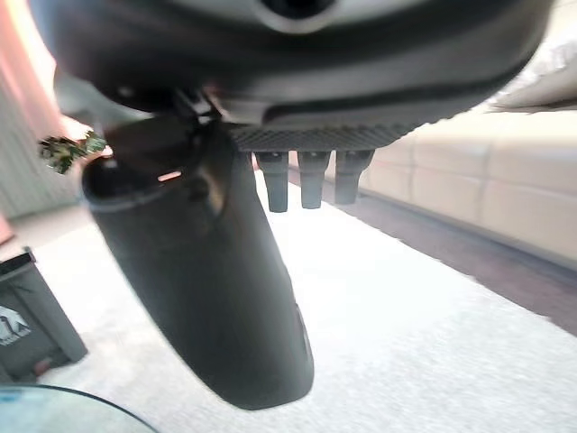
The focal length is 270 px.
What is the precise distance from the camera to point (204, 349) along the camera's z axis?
0.229ft

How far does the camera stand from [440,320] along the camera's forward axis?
0.572 m

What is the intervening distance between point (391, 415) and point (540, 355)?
27.6 centimetres

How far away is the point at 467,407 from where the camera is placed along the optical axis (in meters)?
0.414

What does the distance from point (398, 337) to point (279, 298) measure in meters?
0.581

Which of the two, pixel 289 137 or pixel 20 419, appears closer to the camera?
pixel 289 137

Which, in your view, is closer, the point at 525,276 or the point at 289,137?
the point at 289,137

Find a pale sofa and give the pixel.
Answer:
(506, 190)

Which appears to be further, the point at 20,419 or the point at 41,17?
the point at 20,419

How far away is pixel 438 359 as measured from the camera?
0.498 m

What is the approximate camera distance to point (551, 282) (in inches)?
22.86

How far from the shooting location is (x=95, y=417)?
215 mm

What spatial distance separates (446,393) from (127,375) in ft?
2.300

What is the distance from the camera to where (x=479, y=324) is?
54.2cm

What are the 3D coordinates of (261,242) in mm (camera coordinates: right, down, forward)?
(-7, 4, 69)

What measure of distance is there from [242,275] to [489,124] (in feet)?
2.744

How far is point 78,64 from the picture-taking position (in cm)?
4.6

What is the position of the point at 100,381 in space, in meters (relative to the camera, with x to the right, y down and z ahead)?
(-0.467, 0.391, 0.677)
